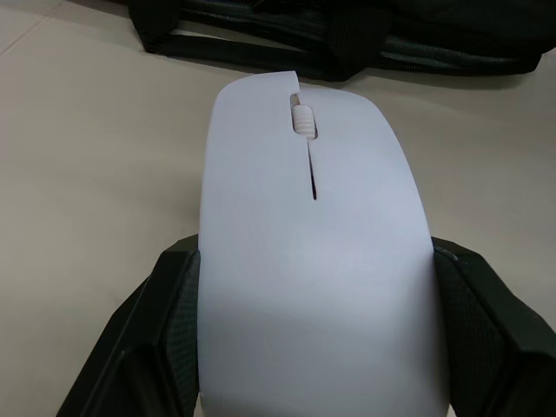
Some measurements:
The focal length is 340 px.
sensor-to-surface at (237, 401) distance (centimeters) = 7.1
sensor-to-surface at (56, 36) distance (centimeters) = 24.5
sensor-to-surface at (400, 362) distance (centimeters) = 7.0
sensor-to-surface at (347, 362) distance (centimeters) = 6.9
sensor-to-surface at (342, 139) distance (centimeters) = 9.8
